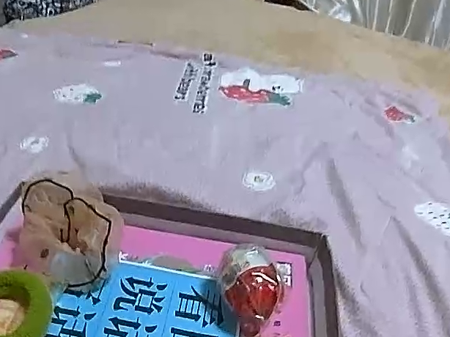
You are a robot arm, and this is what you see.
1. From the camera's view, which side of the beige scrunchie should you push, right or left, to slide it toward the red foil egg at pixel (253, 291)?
left
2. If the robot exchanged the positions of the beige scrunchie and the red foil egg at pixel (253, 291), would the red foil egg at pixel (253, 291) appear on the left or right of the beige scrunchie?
left
